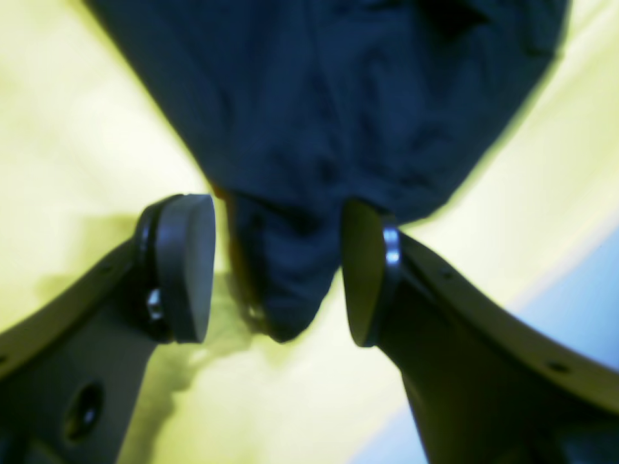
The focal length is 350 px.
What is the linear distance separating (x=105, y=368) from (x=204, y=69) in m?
0.172

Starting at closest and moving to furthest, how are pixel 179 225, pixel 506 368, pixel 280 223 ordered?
pixel 506 368, pixel 179 225, pixel 280 223

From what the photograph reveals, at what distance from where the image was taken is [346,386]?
0.325 meters

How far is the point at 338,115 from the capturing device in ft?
0.785

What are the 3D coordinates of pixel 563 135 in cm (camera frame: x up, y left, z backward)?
(9.7, -25.1, -37.9)

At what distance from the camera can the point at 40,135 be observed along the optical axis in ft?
0.526

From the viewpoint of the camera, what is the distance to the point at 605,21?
14.48 inches

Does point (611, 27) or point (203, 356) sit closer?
point (203, 356)

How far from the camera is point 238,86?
0.669 ft

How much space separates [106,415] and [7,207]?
0.146 metres

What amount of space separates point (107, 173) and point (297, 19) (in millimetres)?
142

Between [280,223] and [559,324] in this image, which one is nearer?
[280,223]

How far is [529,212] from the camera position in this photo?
0.384 m

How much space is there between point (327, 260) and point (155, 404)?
157 millimetres

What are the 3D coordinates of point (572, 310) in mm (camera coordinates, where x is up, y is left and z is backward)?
(-104, -343, -501)

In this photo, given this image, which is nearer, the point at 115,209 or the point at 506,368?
the point at 506,368

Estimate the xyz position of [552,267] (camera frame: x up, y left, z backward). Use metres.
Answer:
(-0.041, -0.278, -0.439)

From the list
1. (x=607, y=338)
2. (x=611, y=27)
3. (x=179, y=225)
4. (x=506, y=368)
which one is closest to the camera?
(x=506, y=368)

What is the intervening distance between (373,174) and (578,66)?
25.8 centimetres

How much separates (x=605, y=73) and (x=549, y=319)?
0.284m

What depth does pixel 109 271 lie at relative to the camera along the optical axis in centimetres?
7.9

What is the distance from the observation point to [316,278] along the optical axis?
26.7cm

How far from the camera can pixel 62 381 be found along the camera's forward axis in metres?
0.057
